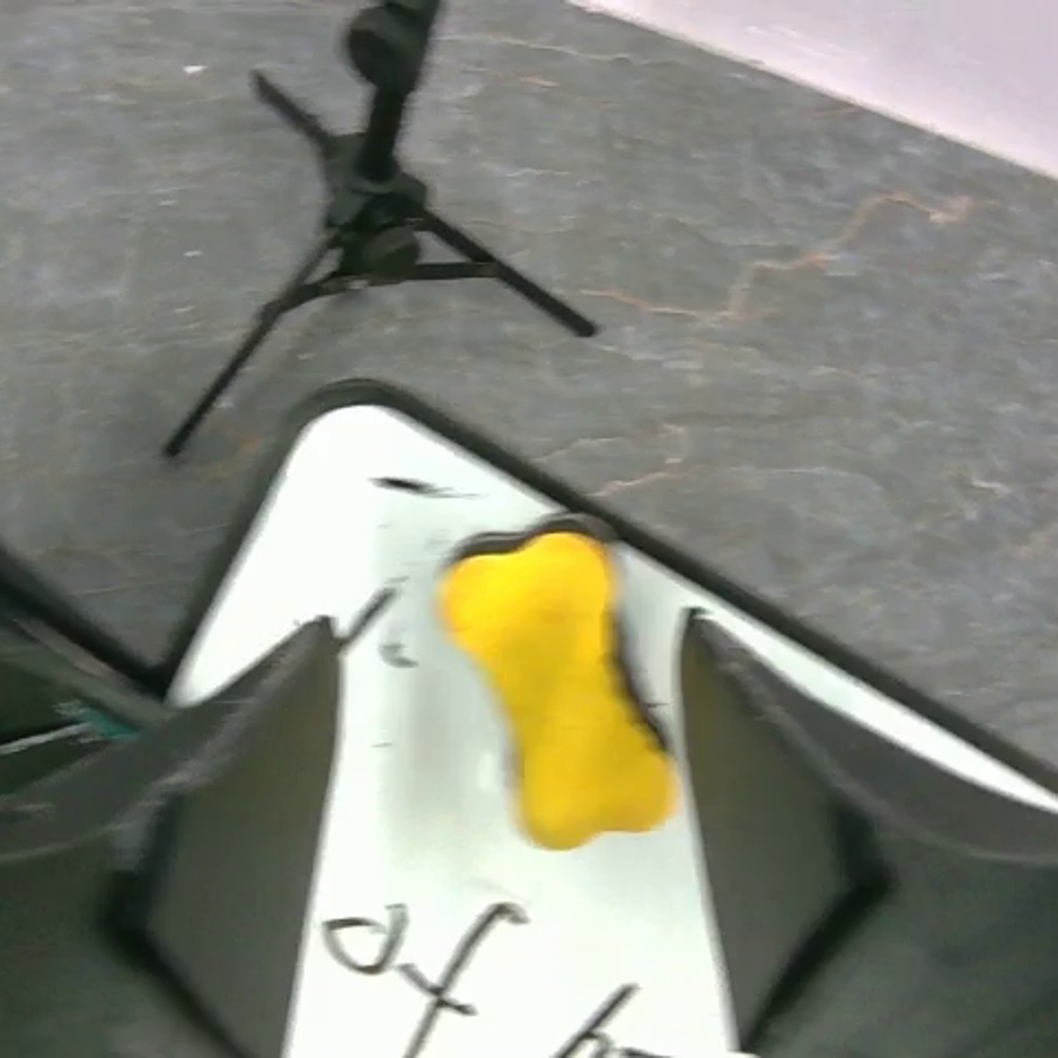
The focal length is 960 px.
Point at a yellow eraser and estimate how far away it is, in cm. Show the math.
Position in the image: (558, 684)
Opposite edges: (511, 533), (599, 833)
Size in the image = sqrt((599 - 511)**2 + (833 - 533)**2) = 313 px
Real size ~ 6.8 cm
Distance = focal length * real size / size in the image = 960 * 6.8 / 313 = 20.9 cm
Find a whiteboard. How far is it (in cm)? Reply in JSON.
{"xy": [627, 926], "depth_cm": 23.9}
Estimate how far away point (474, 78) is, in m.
0.46
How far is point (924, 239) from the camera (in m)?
0.52
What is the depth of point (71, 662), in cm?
20.1
